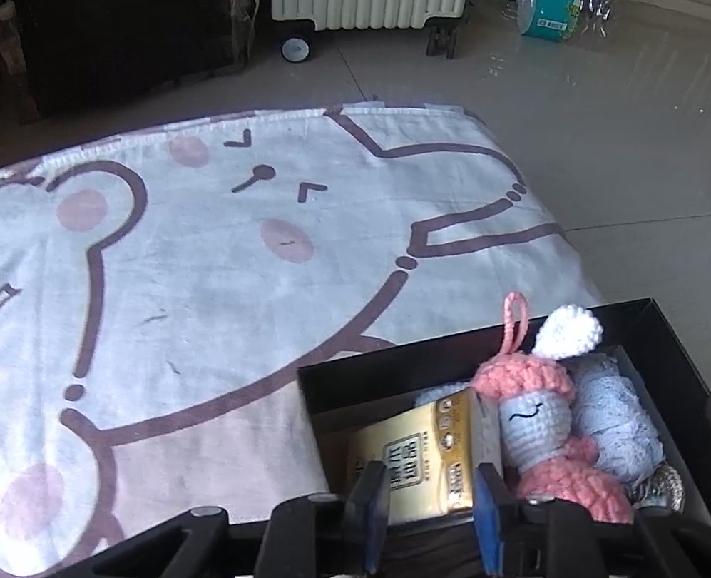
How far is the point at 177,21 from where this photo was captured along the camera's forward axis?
0.73 meters

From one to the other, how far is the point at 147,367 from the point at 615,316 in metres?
0.27

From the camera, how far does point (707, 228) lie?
0.68 meters

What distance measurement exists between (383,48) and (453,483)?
35.62 inches

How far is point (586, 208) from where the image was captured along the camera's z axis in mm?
675

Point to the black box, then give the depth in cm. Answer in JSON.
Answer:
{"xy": [677, 390], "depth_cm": 24.5}

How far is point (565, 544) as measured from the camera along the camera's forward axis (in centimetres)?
7.6

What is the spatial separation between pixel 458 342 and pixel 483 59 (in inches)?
33.76

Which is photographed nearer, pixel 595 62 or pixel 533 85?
pixel 533 85

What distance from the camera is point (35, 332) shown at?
31.2 cm

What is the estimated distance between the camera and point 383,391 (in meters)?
0.26

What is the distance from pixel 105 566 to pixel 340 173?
0.37m

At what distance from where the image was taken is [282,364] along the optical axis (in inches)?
11.95

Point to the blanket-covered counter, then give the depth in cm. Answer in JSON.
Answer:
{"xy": [182, 287], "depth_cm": 33.7}

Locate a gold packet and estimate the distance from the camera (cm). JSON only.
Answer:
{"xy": [424, 459], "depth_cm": 21.3}

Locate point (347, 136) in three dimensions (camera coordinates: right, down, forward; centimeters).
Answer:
(-0.9, -13.0, 44.1)

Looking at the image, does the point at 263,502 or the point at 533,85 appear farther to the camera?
the point at 533,85

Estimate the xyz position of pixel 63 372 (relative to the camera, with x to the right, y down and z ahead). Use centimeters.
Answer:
(-18.4, 4.6, 29.4)

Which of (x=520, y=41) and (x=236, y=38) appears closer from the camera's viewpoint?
(x=236, y=38)

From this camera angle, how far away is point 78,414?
10.92 inches
